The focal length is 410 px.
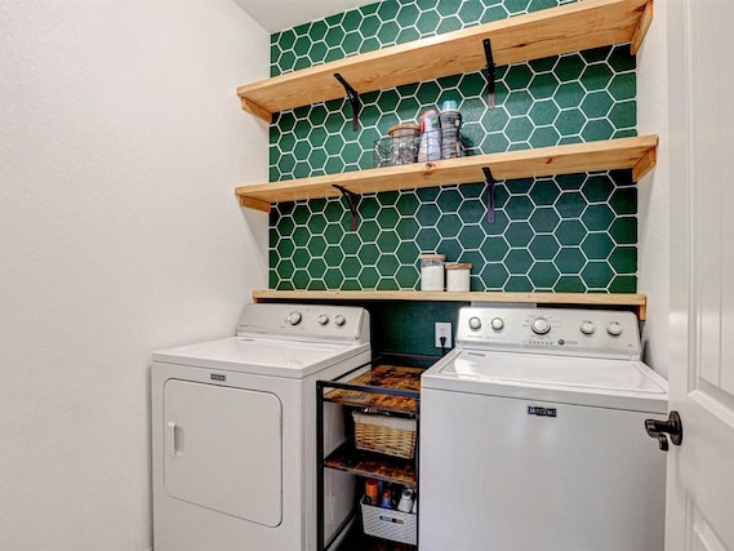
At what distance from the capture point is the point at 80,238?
1426 mm

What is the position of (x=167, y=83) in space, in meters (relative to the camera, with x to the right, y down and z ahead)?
(-0.86, -0.82, 1.74)

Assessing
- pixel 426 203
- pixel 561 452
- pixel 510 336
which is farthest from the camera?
pixel 426 203

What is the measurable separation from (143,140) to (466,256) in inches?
58.2

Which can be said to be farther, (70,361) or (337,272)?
(337,272)

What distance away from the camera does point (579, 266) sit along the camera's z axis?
5.83 feet

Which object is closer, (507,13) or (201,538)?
(201,538)

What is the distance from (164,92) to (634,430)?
206 cm

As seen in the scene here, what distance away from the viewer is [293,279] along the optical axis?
7.68ft

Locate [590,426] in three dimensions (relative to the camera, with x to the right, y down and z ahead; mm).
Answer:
(601, 407, 1119)

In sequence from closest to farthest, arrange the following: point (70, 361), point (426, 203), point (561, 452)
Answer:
point (561, 452)
point (70, 361)
point (426, 203)

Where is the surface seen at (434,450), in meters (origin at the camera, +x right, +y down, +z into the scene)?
(0.21, 0.54, 1.27)

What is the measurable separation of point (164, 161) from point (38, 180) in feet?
1.66

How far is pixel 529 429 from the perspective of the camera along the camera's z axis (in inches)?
46.0

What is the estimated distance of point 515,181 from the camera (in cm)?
188

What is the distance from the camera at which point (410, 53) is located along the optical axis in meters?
1.78

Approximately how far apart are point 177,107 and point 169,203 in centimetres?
43

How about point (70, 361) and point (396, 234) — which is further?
point (396, 234)

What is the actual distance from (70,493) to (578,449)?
1634 mm

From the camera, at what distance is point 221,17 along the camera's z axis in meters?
2.03

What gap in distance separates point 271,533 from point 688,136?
1.63m

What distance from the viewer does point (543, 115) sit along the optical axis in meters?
1.83

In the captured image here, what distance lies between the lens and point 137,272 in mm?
1621
